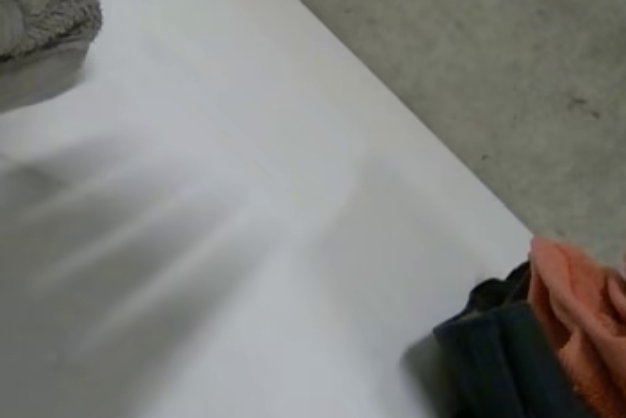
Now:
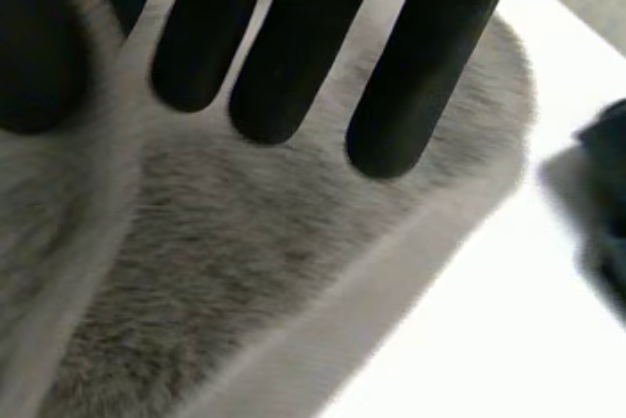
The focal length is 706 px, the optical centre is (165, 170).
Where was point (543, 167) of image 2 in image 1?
[406, 354]
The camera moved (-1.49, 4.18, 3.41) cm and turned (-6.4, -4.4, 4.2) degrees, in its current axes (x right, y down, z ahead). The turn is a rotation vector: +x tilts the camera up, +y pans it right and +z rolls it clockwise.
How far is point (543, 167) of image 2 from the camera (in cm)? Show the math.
Match in image 1: (406, 354)
Lens distortion: small
With the camera's turn undone = (406, 354) rotated by (6.4, 4.4, -4.2) degrees = (473, 256)
Disparity in y = 256 − 167 = 89 px
Pixels from centre = 256 − 170 = 86 px
Depth = (focal length × move down − pixels from centre × move ahead) ÷ disparity = (706 × 4.18 − 86 × 3.41) ÷ 89 = (2951.08 − 293.26) ÷ 89 = 2657.82 ÷ 89 = 29.9 cm
